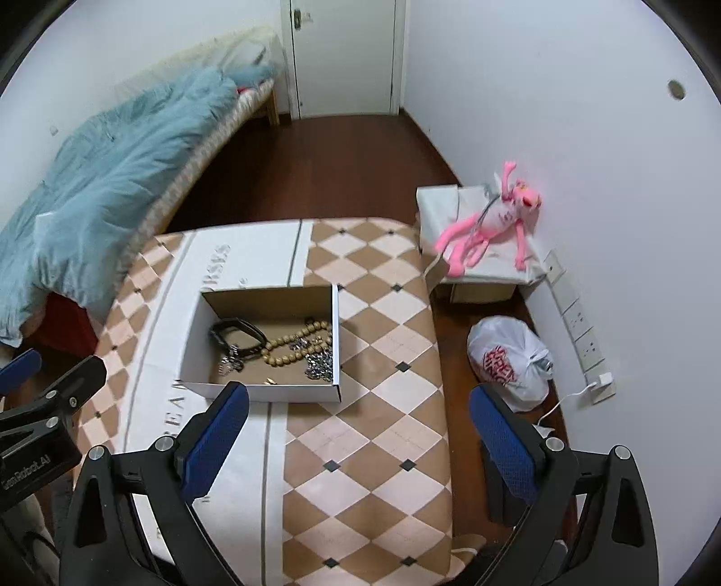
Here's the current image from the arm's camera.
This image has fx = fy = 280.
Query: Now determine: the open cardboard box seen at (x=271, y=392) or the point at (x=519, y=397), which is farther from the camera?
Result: point at (x=519, y=397)
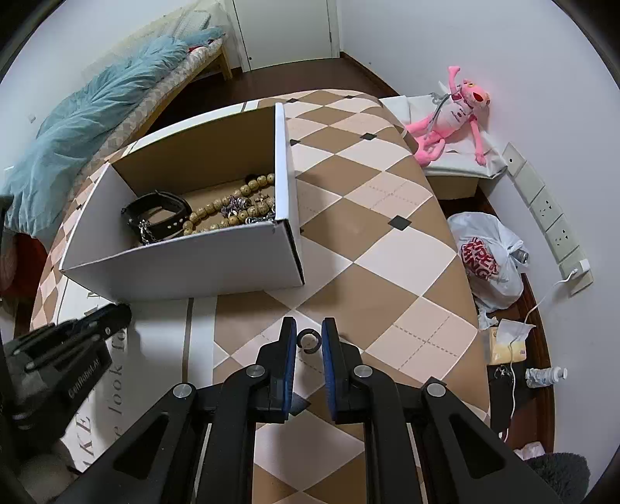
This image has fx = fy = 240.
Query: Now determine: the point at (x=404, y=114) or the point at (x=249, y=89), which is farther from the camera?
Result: point at (x=249, y=89)
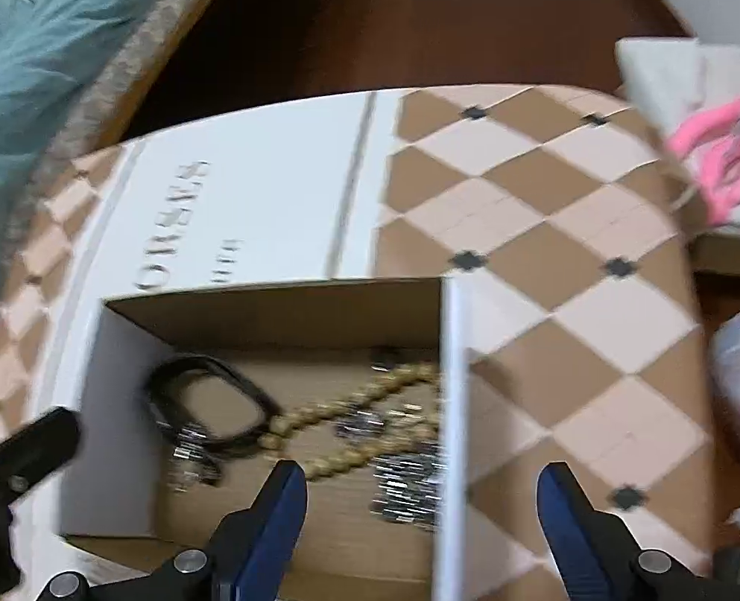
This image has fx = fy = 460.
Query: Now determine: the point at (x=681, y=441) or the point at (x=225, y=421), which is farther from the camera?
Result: point at (x=225, y=421)
